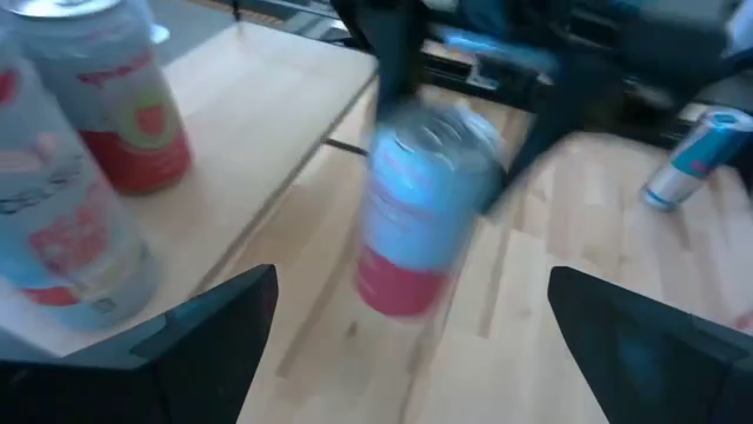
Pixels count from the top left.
Along the hand's own axes, what displacement gets it to the red-and-white canned beverage seen at (82, 35) in inches? A rough figure will do. Tell me briefly. That's 6 inches to the left, 3 inches up and 5 inches forward.
What is the two-direction offset between the gripper axis and the red-and-silver raspberry can seen at (438, 143) in inches? A rough figure will do. Tell me briefly. You'd go 1 inch to the right and 1 inch up.
Tool tip moves 6 inches along its heading. Still short of the red-and-silver raspberry can seen at (438, 143) afterwards? no
